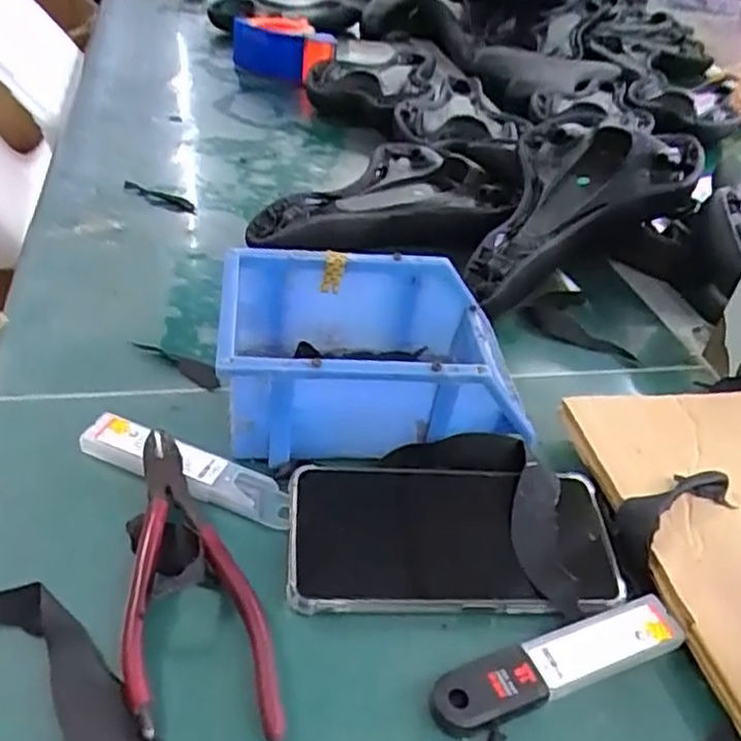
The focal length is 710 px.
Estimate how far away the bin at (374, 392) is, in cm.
42.7
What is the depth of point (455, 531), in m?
0.361
